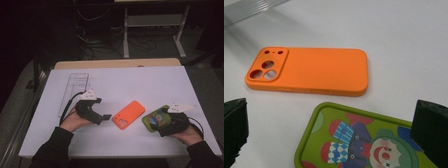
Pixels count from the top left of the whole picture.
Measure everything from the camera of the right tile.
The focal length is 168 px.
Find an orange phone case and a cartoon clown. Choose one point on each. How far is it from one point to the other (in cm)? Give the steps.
Orange phone case: pixel (311, 69), depth ≈ 21.0 cm
Cartoon clown: pixel (364, 149), depth ≈ 14.3 cm
Difference across the image ≈ 8.9 cm
Depth difference = 21.0 − 14.3 = 6.7 cm
Straight-line distance = √(difference across the image² + depth difference²) = √(8.9² + 6.7²) = 11.1 cm
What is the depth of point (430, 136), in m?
0.079
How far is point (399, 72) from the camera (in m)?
0.208
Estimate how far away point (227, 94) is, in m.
0.214
